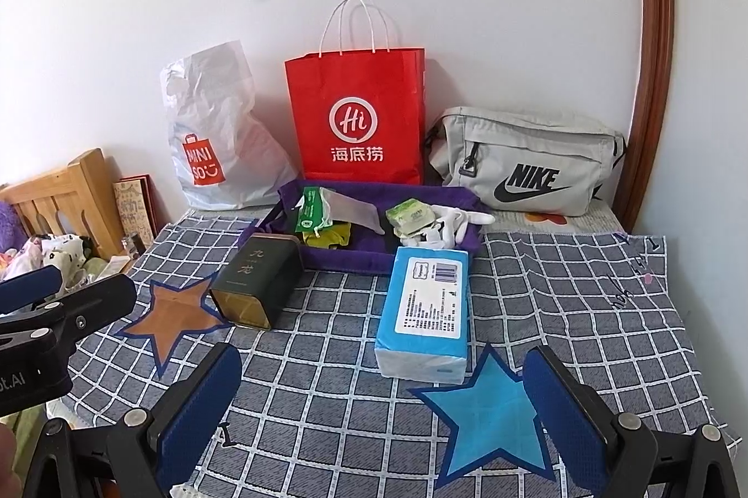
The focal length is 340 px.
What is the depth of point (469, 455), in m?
0.266
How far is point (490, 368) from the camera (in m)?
0.344
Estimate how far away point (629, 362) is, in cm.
31.9
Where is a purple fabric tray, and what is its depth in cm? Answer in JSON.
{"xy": [365, 256], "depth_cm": 45.9}
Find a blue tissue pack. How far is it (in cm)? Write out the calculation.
Position in the image: (423, 326)
Edges: (382, 312), (468, 317)
Size in the image = sqrt((468 - 382)^2 + (317 - 312)^2) = 86 px
Actual size ≈ 8.9 cm
Distance from the camera = focal length * actual size / size in the image = 340 * 8.9 / 86 = 35.2 cm
